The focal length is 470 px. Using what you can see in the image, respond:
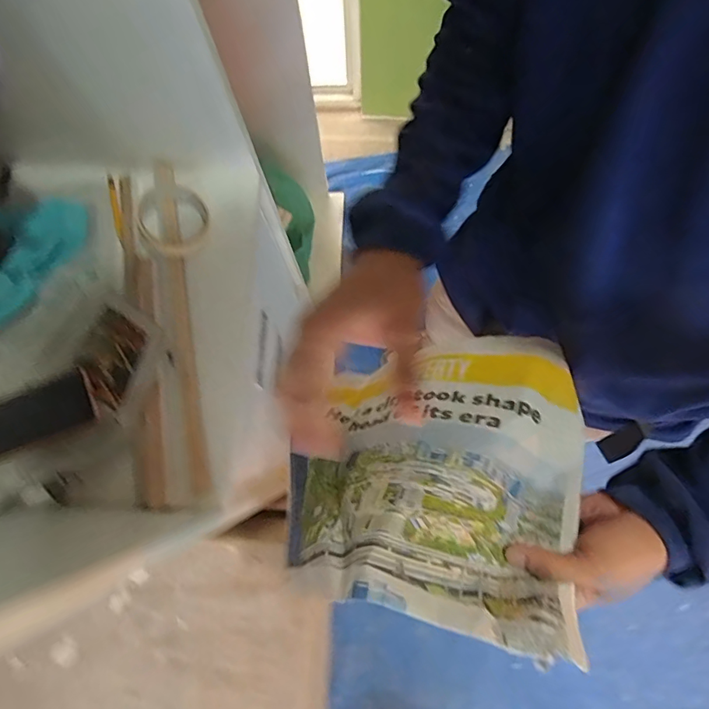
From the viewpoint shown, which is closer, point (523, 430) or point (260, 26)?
point (523, 430)

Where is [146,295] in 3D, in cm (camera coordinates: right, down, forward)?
(-26.7, -7.6, 59.5)

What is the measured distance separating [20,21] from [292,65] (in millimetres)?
805

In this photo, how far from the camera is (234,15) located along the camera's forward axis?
754 millimetres

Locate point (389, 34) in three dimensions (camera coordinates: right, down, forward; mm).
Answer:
(112, -1032, 1501)

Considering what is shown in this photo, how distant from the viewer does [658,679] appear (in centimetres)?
139.3

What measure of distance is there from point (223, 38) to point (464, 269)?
0.60m

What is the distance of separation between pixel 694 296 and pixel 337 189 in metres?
1.45

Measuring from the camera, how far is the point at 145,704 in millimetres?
656

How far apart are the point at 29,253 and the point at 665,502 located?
2.366 ft

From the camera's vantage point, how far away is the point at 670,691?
1372 mm

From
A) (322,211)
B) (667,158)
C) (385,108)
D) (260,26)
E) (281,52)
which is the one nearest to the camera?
(667,158)

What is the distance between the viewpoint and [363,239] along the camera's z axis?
32.8cm

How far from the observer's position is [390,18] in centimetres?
145.9

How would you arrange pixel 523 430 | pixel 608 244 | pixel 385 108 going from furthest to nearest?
pixel 385 108 → pixel 523 430 → pixel 608 244

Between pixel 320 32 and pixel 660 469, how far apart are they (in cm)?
157.7

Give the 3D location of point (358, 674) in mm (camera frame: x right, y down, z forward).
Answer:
(11, 939, 1364)

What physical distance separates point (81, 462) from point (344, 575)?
381mm

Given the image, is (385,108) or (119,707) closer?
(119,707)

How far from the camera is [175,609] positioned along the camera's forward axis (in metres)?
0.69

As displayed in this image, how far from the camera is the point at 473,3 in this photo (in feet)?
1.08

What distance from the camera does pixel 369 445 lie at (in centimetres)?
40.1

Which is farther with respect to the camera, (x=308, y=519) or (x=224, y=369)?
(x=224, y=369)
